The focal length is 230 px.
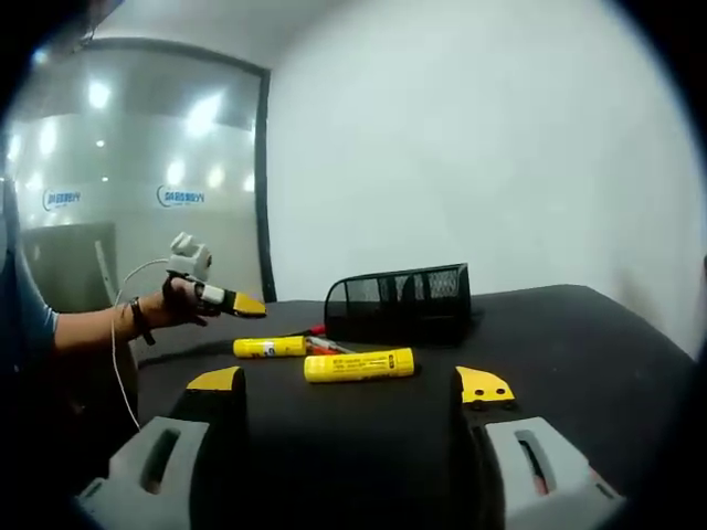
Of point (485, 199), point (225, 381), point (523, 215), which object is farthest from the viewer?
point (485, 199)

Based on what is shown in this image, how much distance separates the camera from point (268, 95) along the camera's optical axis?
112.3 cm

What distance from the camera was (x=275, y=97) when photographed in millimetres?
1077

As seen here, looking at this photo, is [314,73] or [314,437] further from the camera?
[314,73]

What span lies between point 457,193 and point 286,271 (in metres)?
0.79

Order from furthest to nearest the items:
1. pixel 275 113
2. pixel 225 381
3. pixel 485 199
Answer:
pixel 275 113
pixel 485 199
pixel 225 381

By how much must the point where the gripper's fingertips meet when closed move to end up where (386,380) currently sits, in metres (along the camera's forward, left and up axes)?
(0.085, -0.023, -0.061)

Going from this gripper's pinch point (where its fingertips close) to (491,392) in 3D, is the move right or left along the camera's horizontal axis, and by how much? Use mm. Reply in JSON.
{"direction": "right", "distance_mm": 45}

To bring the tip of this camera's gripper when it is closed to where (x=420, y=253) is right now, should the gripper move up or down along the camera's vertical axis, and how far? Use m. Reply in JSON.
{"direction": "up", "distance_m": 0.087}

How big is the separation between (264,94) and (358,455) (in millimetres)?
1676

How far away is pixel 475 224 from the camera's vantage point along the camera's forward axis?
55.6cm

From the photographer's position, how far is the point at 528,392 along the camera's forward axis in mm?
124

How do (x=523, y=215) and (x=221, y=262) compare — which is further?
(x=221, y=262)

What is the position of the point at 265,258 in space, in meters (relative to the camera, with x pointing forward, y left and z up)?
(1.109, 0.427, 0.027)

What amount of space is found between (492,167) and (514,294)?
336 mm

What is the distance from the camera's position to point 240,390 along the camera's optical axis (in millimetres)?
95

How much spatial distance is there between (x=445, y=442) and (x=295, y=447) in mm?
98

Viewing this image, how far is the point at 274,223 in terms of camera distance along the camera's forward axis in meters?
1.09

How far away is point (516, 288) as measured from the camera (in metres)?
0.50

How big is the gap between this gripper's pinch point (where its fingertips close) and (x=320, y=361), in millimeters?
116

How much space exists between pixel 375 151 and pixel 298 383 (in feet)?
2.39

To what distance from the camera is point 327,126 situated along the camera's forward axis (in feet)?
2.77

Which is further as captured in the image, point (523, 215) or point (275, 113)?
point (275, 113)

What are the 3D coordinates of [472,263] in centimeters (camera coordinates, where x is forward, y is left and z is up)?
(57.1, -32.5, 0.3)

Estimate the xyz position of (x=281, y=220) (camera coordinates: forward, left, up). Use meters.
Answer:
(1.048, 0.329, 0.206)

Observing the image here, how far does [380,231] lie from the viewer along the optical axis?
0.74m

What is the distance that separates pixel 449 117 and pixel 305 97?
0.74 metres
